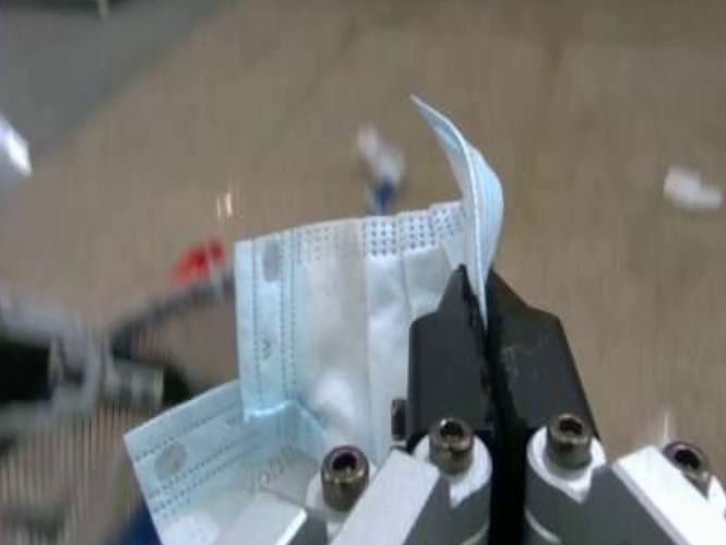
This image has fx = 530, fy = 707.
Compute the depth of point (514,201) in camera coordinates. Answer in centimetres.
Point (514,201) sits about 103.4 cm away.
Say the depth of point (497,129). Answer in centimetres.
Looks like 122.2 cm.
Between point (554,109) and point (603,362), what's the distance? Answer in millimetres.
Somewhere around 631 mm.
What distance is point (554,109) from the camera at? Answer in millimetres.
I'd say 1236 mm.
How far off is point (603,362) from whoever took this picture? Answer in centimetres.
It's 75.2 cm away.
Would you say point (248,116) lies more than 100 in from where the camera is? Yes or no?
no
